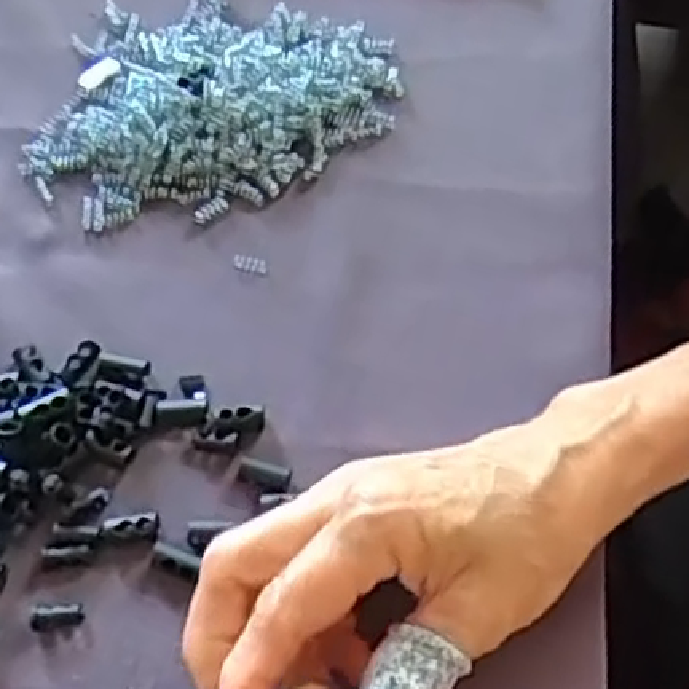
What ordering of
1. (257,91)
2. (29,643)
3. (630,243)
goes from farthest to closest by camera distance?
1. (630,243)
2. (257,91)
3. (29,643)

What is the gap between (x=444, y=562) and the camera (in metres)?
0.294

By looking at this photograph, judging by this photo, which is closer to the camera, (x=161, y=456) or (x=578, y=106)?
(x=161, y=456)

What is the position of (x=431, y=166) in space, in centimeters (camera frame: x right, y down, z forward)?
(3.7, -7.5, 42.0)

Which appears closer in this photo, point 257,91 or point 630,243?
point 257,91

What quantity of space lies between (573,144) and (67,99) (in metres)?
0.220

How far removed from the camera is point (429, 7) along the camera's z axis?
0.455 metres

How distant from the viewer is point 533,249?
404 mm

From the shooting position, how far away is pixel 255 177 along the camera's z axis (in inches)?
16.40

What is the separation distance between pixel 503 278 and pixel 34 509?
7.57 inches

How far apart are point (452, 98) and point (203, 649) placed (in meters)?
0.248

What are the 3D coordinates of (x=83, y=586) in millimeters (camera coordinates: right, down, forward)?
(-88, 80, 362)

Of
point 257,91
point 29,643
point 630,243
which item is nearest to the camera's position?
point 29,643

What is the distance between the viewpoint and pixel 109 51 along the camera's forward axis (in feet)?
1.462

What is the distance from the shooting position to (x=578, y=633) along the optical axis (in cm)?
34.7

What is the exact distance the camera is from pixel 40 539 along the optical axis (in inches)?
14.41

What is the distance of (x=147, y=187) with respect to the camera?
16.45 inches

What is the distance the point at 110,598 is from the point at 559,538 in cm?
15.5

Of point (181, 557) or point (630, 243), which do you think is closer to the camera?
point (181, 557)

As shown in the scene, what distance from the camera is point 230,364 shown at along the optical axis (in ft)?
1.276

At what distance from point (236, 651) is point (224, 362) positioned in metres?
0.124

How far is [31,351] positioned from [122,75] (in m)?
0.130

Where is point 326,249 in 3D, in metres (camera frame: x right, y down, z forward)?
(-0.007, -0.039, 0.404)
